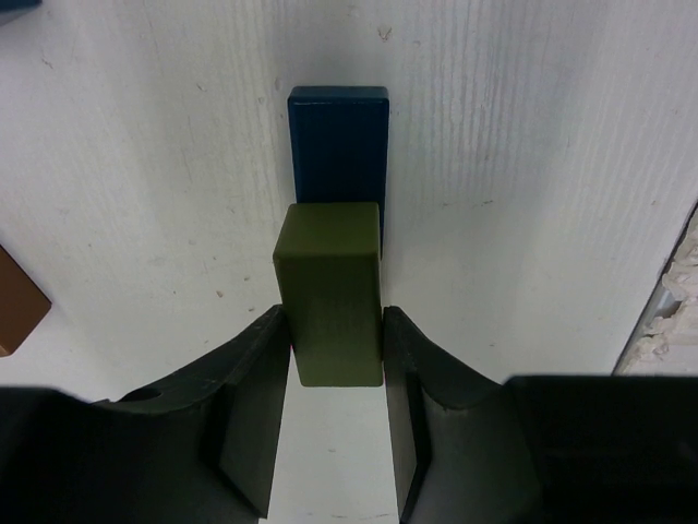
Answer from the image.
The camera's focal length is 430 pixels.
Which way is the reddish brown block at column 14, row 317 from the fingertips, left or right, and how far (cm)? Left by 13.1 cm
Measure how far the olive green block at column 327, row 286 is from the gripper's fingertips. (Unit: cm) 3.0 cm
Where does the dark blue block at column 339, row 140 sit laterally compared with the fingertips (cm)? Right by 0.3 cm
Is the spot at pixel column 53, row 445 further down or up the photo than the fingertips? Down
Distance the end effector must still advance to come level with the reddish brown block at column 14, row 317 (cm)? 1.9 cm
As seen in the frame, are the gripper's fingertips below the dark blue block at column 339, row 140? Yes
